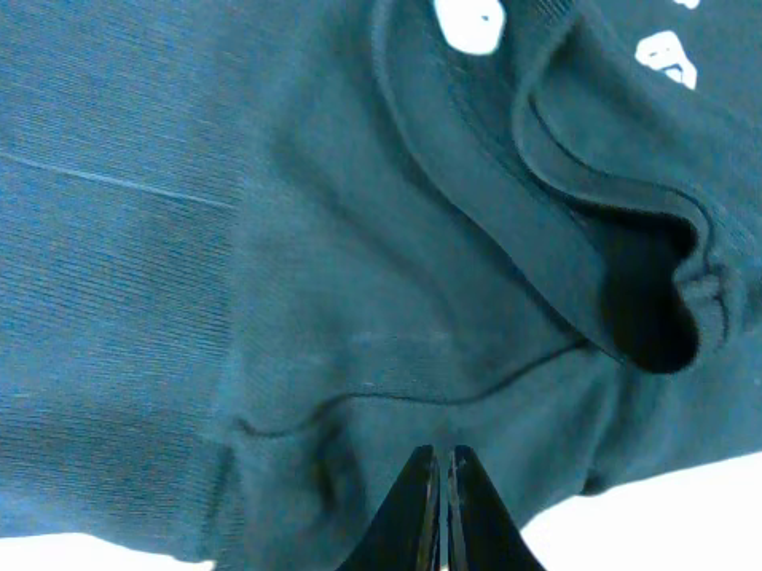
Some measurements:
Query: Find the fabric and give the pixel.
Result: (259,240)
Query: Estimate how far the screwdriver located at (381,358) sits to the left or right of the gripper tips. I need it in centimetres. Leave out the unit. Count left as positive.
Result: Not in the image.
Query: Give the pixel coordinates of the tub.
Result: Tub not visible.
